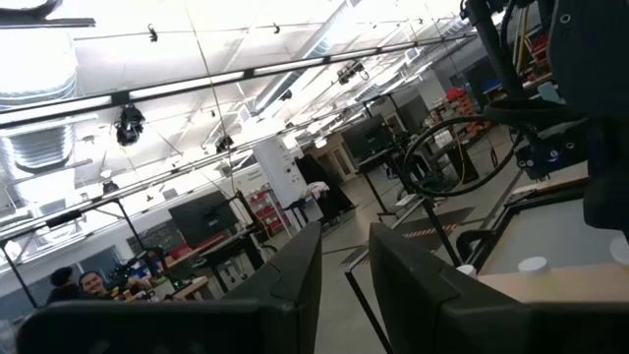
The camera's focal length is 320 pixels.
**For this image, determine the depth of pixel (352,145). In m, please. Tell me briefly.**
Its depth is about 3.76 meters.

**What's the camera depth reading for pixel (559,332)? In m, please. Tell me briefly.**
About 0.03 meters from the camera.

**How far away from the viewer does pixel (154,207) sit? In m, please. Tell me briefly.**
It's about 4.50 meters away.

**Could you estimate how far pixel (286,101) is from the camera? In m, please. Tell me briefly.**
Approximately 4.72 meters.

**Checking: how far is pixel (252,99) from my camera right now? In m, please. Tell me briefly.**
Depth: 4.61 meters.

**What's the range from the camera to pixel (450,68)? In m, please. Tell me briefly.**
Depth: 5.00 meters.

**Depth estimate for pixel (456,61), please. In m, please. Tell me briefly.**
Depth: 4.94 meters.

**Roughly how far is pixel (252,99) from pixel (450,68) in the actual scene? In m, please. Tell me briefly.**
About 3.13 meters.

